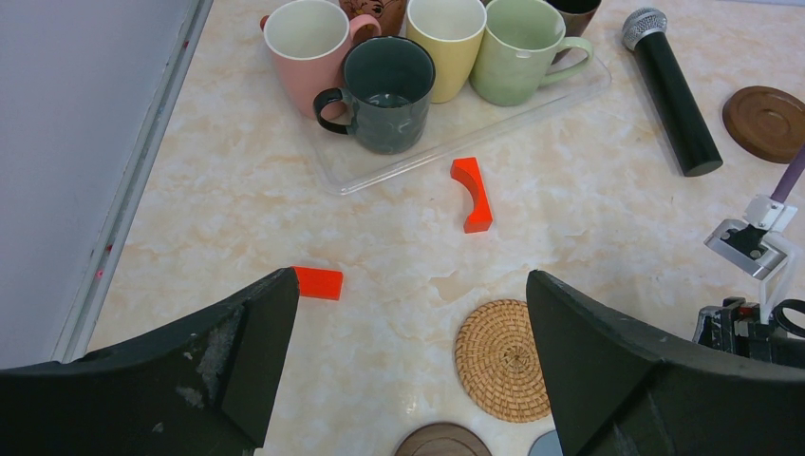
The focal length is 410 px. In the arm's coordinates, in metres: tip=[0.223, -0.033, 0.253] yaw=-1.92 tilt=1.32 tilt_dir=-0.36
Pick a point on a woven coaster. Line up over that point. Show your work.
Woven coaster: at (496, 349)
Where the gripper would land: (397, 368)
Offset right in the image ~ 0.089 m
Offset up in the image ~ 0.016 m
Image right, in the arm's axes = (cos(yaw), sin(yaw)) = (cos(-1.92), sin(-1.92)) = (-0.342, -0.940)
Image up, in the arm's axes = (-sin(yaw), cos(yaw)) = (0.940, -0.342)
Move = offset right * image right + offset up * image up = 0.089 * (-0.342, -0.940) + 0.016 * (0.940, -0.342) = (-0.015, -0.089) m
Target = tip + move = (0.223, -0.033) + (-0.015, -0.089) = (0.208, -0.122) m
Length of the move = sqrt((-0.015)**2 + (-0.089)**2) = 0.090 m
Lined up before the move (within 0.02 m)? 0.090 >= 0.02, so no
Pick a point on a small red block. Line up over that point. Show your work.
Small red block: at (320, 280)
Where the gripper would land: (397, 368)
Offset right in the image ~ -0.073 m
Offset up in the image ~ 0.075 m
Image right, in the arm's axes = (cos(yaw), sin(yaw)) = (cos(-1.92), sin(-1.92)) = (-0.342, -0.940)
Image up, in the arm's axes = (-sin(yaw), cos(yaw)) = (0.940, -0.342)
Move = offset right * image right + offset up * image up = -0.073 * (-0.342, -0.940) + 0.075 * (0.940, -0.342) = (0.095, 0.043) m
Target = tip + move = (0.223, -0.033) + (0.095, 0.043) = (0.318, 0.010) m
Length of the move = sqrt(0.095**2 + 0.043**2) = 0.104 m
Lined up before the move (within 0.02 m)? 0.104 >= 0.02, so no
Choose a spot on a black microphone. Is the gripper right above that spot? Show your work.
Black microphone: at (700, 161)
Where the gripper would land: (397, 368)
Offset right in the image ~ 0.323 m
Offset up in the image ~ 0.211 m
Image right, in the arm's axes = (cos(yaw), sin(yaw)) = (cos(-1.92), sin(-1.92)) = (-0.342, -0.940)
Image up, in the arm's axes = (-sin(yaw), cos(yaw)) = (0.940, -0.342)
Move = offset right * image right + offset up * image up = 0.323 * (-0.342, -0.940) + 0.211 * (0.940, -0.342) = (0.088, -0.376) m
Target = tip + move = (0.223, -0.033) + (0.088, -0.376) = (0.311, -0.409) m
Length of the move = sqrt(0.088**2 + (-0.376)**2) = 0.386 m
Lined up (within 0.02 m)? 0.386 >= 0.02, so no
